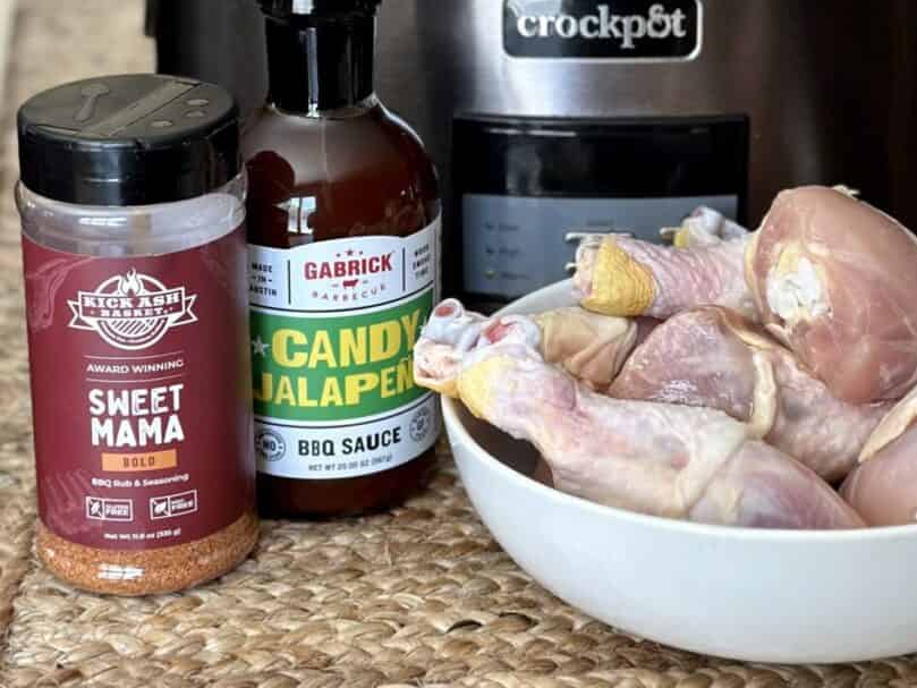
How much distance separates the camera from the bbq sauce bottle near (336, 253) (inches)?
37.9 inches
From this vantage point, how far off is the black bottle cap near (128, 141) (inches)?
35.5 inches
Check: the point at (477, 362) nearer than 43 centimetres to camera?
No
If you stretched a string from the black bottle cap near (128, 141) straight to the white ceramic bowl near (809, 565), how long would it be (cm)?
25.5 centimetres
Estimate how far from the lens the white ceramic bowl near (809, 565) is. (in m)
0.863 metres
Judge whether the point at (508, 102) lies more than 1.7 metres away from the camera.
No
